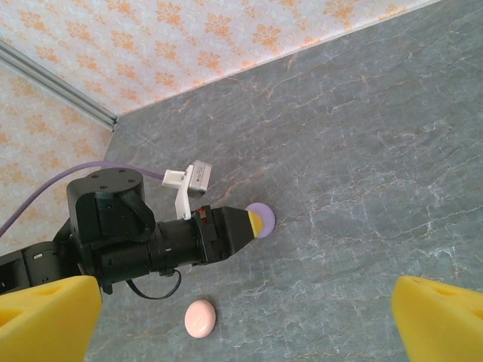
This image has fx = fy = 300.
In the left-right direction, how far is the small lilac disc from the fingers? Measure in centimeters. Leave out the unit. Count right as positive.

3.4

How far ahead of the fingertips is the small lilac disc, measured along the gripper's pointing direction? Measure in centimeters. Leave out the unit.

28.4

